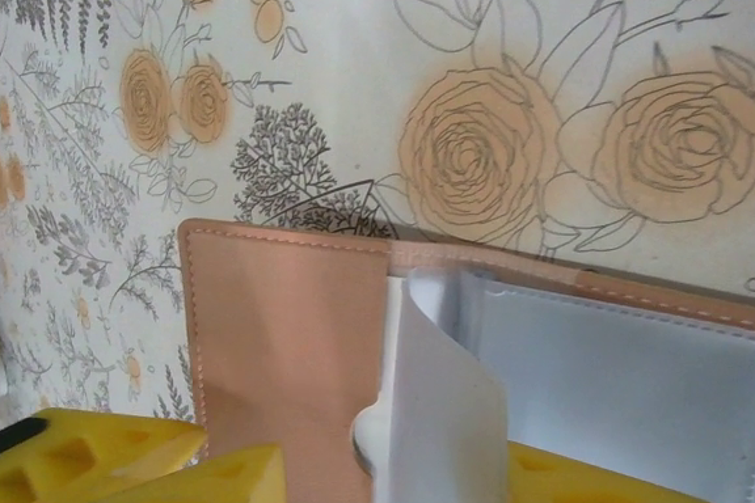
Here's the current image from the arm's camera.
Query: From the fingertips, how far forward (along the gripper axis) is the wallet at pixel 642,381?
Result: 0.010 m in the pointing direction.
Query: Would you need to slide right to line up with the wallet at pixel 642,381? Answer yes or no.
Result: yes
